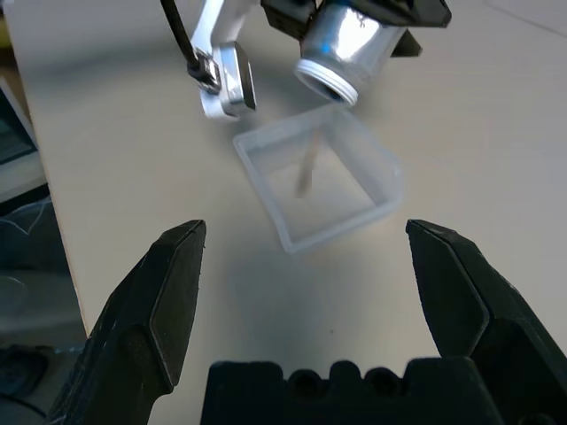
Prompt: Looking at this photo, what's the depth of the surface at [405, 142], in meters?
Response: 0.341 m

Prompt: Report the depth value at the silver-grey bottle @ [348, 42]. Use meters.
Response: 0.225 m

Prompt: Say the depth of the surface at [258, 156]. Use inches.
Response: 13.3 in

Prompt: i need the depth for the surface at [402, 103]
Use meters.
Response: 0.379 m

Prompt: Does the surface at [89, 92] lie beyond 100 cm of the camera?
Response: no

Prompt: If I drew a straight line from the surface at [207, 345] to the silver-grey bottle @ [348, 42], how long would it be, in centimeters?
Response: 22.0 cm

